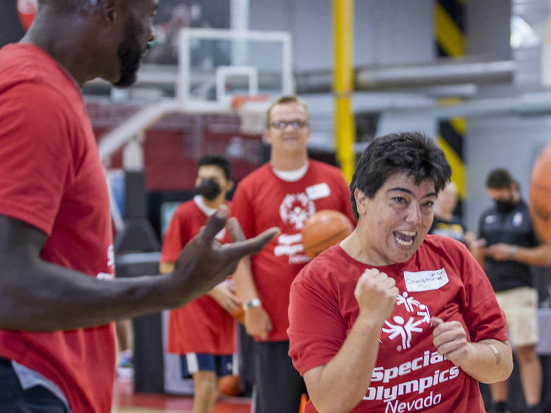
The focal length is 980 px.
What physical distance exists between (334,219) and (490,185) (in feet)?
9.00

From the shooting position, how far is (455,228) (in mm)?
7133

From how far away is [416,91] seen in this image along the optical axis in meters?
20.9

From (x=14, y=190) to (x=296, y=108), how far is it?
10.1ft

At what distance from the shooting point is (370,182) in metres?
2.28

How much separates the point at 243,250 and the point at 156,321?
6663mm

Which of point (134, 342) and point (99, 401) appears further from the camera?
point (134, 342)

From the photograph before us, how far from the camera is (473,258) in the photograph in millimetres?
2438

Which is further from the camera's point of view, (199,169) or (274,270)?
(199,169)

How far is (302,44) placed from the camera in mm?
20843

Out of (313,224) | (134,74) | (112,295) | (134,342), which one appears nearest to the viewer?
(112,295)

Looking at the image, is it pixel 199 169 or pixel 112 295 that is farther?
pixel 199 169

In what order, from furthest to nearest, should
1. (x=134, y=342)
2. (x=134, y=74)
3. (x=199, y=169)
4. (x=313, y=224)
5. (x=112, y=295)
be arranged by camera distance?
1. (x=134, y=342)
2. (x=199, y=169)
3. (x=313, y=224)
4. (x=134, y=74)
5. (x=112, y=295)

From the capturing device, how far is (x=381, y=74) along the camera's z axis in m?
15.0

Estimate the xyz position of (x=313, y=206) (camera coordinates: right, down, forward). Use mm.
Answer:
(168, 0, 4320)

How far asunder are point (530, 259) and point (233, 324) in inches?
86.2

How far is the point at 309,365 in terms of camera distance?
2.17 m

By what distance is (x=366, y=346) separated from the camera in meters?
2.03

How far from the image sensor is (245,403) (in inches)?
301

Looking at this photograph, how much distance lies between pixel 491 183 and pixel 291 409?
2.93 metres

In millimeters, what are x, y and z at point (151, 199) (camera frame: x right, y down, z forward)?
(-2295, -131, 18240)

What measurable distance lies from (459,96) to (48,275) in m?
20.7

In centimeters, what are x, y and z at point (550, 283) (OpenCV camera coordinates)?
(245, 69, 875)
